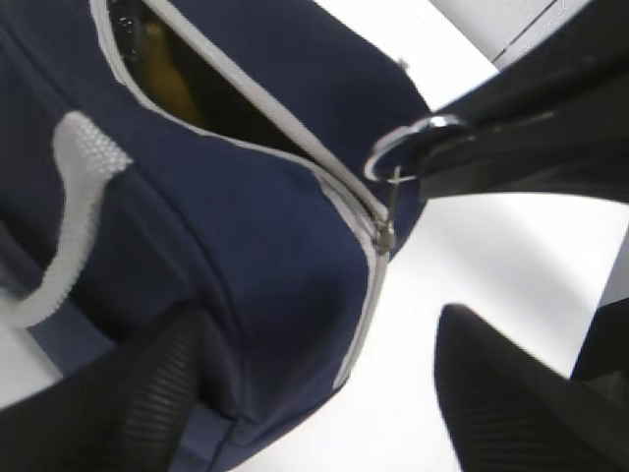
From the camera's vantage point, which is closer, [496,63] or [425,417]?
[425,417]

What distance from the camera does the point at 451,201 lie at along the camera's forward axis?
45.1cm

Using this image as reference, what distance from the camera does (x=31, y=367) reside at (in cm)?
26.2

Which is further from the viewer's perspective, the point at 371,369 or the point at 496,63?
the point at 496,63

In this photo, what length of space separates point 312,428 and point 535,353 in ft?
0.70

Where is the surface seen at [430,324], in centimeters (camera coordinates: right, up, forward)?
(9.1, -8.1, 37.8)

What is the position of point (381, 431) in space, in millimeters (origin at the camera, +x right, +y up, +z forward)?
(45, -140, 324)

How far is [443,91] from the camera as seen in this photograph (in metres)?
0.52

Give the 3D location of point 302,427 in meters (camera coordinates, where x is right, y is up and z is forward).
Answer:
(-0.008, -0.129, 0.304)

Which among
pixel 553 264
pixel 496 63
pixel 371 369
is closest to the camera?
pixel 371 369

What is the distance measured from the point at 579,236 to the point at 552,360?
15.3 cm

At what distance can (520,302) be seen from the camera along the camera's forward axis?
427 millimetres

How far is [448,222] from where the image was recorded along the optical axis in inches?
17.17

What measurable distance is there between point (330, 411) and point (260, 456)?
0.174ft

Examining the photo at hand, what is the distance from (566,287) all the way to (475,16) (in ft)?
1.19

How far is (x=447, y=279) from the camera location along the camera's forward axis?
1.331 feet

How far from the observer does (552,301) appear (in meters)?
0.44

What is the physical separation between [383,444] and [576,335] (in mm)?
227

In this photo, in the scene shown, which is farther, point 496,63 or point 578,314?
point 496,63

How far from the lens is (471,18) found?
62.3cm

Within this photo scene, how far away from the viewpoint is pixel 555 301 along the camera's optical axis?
0.45 metres

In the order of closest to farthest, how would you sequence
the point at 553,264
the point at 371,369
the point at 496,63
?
the point at 371,369
the point at 553,264
the point at 496,63

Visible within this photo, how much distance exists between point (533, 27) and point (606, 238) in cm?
28.4
